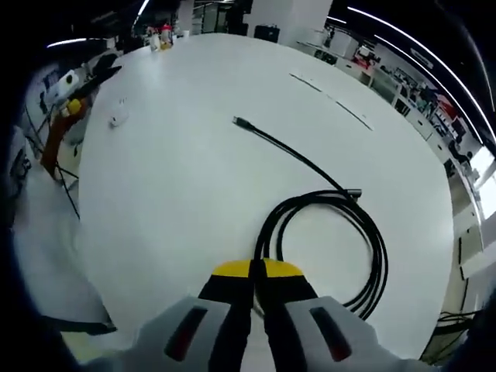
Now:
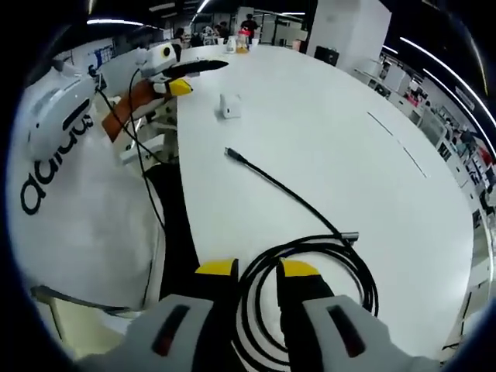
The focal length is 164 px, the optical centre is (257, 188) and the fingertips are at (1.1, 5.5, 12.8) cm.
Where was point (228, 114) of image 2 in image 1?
[115, 121]
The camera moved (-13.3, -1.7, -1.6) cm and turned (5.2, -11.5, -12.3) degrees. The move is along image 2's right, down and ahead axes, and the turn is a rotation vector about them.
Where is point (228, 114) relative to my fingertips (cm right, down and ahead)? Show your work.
In image 1: (115, 121)
Lens distortion: too large to triangulate
Depth: about 27.2 cm
Right of the camera: about -5.2 cm
Down from the camera: about -13.5 cm
Offset = (right, down, depth) - fingertips = (-5.2, -13.5, 27.2) - (1.1, 5.5, 12.8) = (-6.3, -19.0, 14.4) cm
Would closing now pinch that exact spot? no
